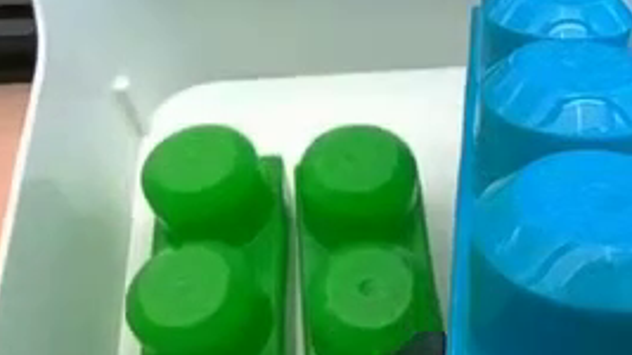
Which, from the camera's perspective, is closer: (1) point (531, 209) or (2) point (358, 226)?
(1) point (531, 209)

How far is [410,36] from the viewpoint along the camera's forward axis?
0.24 metres

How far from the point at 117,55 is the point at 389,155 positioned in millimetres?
90

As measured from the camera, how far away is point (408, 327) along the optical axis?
6.16 inches

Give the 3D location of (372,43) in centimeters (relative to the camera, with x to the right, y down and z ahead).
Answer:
(1.8, -4.1, 24.0)

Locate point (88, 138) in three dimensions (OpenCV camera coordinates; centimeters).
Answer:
(-5.4, -0.9, 20.2)

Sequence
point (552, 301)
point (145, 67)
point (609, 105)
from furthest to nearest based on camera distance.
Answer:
point (145, 67)
point (609, 105)
point (552, 301)

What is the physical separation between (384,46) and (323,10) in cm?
2.2

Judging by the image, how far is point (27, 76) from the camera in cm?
26.3

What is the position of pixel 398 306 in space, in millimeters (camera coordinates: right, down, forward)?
(17, 27, 157)

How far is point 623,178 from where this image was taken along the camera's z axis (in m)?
0.08

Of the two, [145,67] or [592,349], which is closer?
[592,349]

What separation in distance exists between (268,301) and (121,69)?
0.09 meters

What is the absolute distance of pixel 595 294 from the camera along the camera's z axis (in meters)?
0.07

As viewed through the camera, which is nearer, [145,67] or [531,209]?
[531,209]

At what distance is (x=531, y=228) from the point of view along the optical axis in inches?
2.79

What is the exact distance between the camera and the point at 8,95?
0.26m

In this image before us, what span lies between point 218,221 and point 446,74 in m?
0.10

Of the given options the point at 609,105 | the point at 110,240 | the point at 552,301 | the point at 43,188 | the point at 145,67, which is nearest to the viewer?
the point at 552,301

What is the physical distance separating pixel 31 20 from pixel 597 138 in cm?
21.0

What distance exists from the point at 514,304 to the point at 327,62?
0.593 feet

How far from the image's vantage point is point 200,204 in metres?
0.18

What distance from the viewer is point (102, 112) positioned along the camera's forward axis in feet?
0.71
